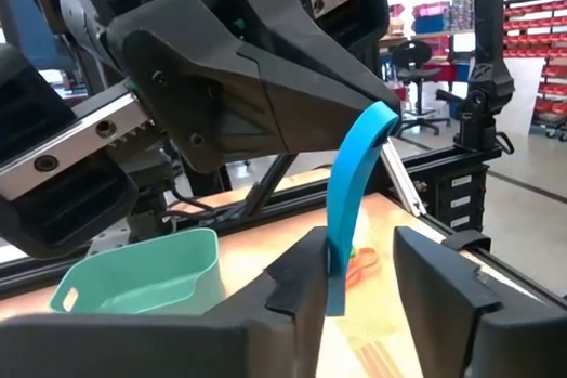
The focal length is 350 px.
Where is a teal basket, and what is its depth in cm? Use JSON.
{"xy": [154, 276], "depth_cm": 41.1}
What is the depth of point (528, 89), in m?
3.24
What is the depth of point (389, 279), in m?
0.39
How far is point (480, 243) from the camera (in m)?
0.42
